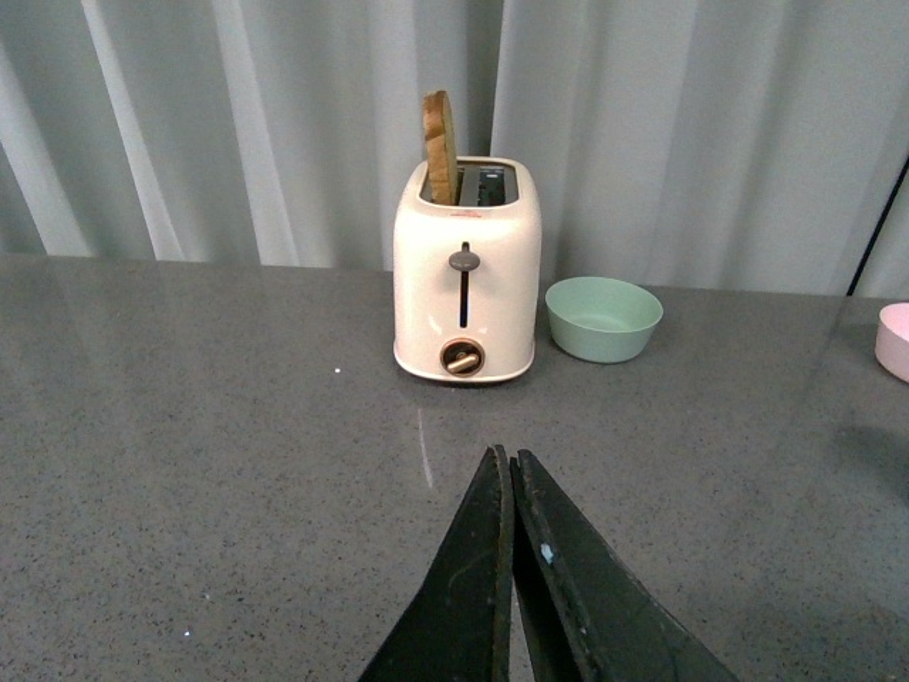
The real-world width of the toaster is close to 4.9 in.
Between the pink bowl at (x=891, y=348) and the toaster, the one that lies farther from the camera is the pink bowl.
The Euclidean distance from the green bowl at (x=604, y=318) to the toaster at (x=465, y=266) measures 10.8 in.
